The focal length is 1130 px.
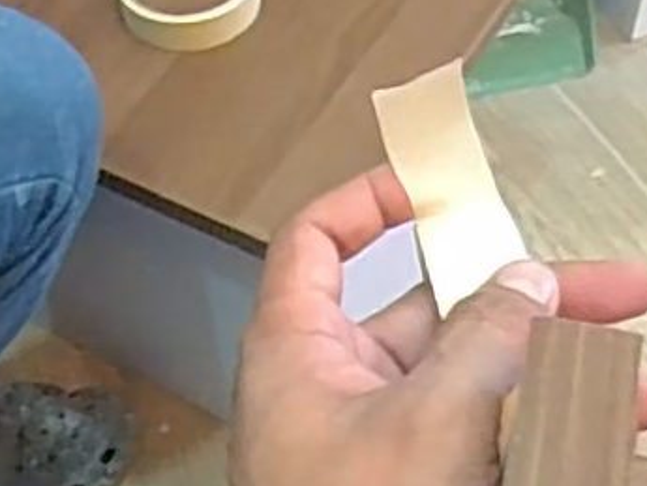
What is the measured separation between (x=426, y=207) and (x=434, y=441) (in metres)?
0.100

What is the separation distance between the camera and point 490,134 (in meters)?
1.089

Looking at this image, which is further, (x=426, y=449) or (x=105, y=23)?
(x=105, y=23)

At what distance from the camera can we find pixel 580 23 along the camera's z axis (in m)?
1.158

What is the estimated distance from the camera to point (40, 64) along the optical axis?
515 millimetres

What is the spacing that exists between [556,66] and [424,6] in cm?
43.3

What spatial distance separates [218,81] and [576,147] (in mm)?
484

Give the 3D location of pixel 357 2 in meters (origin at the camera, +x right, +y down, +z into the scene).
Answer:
(0.022, -0.158, 0.747)

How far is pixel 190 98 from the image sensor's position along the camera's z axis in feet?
2.254

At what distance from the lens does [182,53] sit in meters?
0.704

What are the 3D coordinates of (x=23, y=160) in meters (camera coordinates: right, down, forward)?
(-0.138, -0.038, 0.516)

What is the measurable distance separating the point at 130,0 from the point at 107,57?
0.043 meters

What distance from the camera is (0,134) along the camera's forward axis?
19.98 inches

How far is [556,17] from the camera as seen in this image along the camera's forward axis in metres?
1.164

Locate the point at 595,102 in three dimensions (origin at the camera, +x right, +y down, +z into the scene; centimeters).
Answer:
(26.6, -13.8, 111.3)

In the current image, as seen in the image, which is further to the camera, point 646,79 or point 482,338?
point 646,79

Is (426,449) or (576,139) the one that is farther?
(576,139)

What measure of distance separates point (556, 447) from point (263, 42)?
0.554m

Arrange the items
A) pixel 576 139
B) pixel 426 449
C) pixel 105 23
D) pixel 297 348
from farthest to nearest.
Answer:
pixel 576 139 > pixel 105 23 > pixel 297 348 > pixel 426 449

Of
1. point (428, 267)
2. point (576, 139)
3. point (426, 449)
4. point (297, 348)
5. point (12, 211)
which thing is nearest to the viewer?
point (426, 449)

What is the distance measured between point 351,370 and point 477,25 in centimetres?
52.7

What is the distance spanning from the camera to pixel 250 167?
26.14 inches

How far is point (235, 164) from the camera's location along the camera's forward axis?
0.663 meters
